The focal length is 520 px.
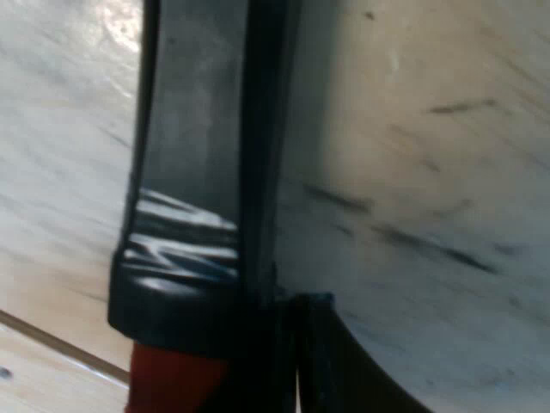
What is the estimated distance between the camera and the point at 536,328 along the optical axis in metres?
0.111

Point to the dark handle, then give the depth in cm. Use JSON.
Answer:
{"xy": [197, 173], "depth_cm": 8.2}

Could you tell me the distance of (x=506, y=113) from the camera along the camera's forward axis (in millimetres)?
92

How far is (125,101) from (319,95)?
0.120ft

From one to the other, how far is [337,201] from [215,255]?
29 millimetres

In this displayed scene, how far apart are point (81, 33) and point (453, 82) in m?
0.067

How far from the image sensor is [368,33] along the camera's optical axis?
8.9 centimetres

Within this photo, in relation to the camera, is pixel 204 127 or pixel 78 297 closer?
pixel 204 127

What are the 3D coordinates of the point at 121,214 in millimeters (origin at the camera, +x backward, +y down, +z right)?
(-111, 0, -34)

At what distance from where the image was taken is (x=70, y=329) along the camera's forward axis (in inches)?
4.97

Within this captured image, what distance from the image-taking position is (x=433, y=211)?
0.102 meters

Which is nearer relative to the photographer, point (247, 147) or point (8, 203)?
point (247, 147)

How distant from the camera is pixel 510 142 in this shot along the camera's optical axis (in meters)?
0.094

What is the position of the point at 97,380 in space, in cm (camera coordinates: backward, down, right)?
(-13.2, 4.1, -4.6)

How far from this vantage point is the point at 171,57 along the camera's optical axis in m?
0.078

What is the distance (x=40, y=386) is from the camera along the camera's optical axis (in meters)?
0.136
